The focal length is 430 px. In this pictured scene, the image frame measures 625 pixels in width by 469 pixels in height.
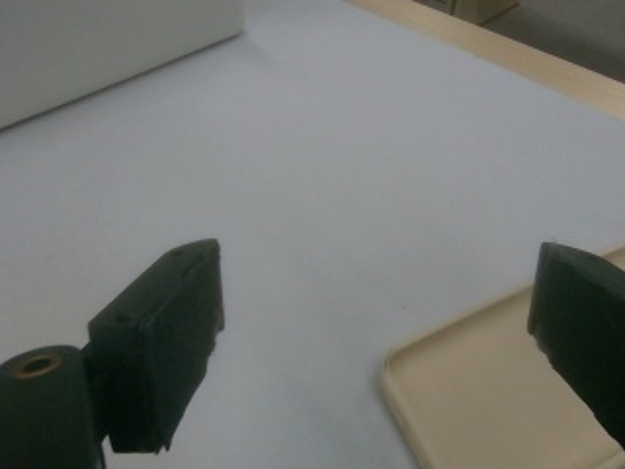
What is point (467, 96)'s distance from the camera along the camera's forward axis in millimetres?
320

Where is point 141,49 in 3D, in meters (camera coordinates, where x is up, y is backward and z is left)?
(0.140, -0.329, 0.129)

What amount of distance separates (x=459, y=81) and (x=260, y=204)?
0.198 metres

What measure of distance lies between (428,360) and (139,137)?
23.6cm

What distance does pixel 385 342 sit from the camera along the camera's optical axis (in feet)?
0.655

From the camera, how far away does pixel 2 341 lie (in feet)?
0.682

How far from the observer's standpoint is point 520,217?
24.3 centimetres

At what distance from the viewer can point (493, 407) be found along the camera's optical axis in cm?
17.8

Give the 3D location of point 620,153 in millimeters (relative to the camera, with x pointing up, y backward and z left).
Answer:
(55, -275, -210)

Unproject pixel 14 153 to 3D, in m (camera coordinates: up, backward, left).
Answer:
(0.053, -0.289, 0.195)

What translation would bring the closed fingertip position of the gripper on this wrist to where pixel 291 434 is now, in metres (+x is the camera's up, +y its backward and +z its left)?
(-0.077, -0.065, 0.024)

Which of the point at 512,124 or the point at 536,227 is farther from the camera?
the point at 512,124

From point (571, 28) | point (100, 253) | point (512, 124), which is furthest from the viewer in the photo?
point (571, 28)

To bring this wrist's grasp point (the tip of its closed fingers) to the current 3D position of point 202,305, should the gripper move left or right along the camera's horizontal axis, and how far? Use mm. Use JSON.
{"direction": "left", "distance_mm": 37}

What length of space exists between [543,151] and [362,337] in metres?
0.187

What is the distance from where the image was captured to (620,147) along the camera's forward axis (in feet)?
0.915

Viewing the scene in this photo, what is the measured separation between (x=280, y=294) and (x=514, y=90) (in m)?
0.249

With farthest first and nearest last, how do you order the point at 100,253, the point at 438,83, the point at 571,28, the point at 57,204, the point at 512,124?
the point at 571,28
the point at 438,83
the point at 512,124
the point at 57,204
the point at 100,253

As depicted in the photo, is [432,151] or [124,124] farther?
[124,124]

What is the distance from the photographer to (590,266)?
8.0cm

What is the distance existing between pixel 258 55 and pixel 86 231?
204mm

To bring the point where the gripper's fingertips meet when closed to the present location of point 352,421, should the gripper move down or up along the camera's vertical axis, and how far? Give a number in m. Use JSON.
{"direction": "down", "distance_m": 0.073}

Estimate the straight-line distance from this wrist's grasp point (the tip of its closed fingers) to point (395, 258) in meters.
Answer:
0.121

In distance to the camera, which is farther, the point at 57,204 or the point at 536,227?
the point at 57,204

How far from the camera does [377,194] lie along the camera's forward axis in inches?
10.19

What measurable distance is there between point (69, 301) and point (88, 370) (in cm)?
17.7

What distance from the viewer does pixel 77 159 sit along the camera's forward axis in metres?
0.285
